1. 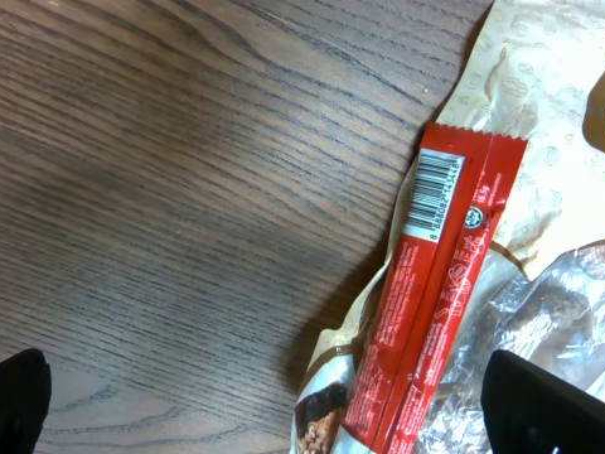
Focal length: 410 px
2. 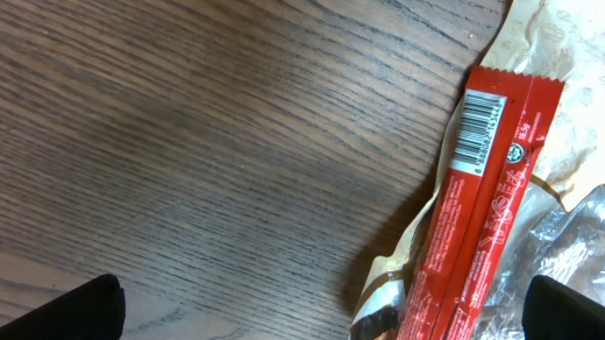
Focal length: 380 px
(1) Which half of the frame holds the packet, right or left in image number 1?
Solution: right
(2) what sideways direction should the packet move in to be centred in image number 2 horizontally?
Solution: left
